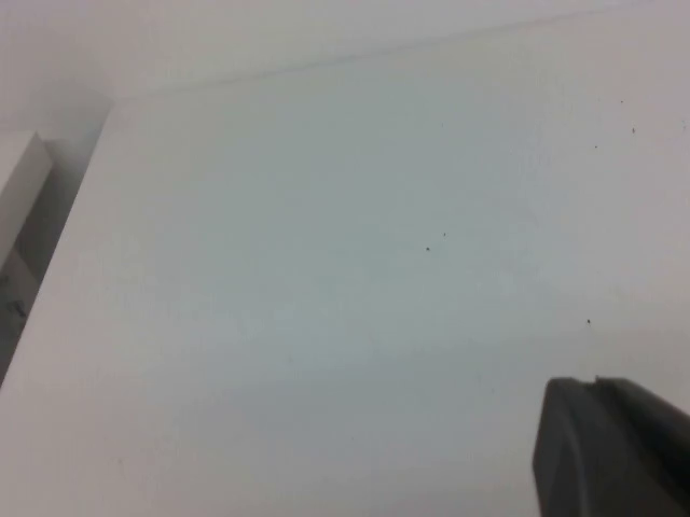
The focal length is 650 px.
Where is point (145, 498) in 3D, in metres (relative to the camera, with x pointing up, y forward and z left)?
(-0.099, 0.279, 0.085)

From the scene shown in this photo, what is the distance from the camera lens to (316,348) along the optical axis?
12.89 inches

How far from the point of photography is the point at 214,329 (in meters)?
0.35

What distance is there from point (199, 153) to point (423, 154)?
175 millimetres

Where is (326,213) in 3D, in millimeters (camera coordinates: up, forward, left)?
(32, 413, 14)

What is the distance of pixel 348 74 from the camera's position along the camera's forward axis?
0.56 metres

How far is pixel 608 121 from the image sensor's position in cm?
42.8

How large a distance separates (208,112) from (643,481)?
1.699 feet

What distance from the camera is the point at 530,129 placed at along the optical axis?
1.438ft

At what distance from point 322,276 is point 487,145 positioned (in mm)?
152

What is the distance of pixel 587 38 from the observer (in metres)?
0.52

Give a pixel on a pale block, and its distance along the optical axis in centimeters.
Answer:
(19,189), 53.0 centimeters

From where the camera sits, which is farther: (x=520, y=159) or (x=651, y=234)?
(x=520, y=159)

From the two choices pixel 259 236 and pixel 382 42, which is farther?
pixel 382 42

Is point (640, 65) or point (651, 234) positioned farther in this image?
point (640, 65)

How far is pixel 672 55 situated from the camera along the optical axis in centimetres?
47.4

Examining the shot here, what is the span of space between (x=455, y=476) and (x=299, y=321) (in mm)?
120

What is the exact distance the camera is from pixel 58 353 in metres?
0.36
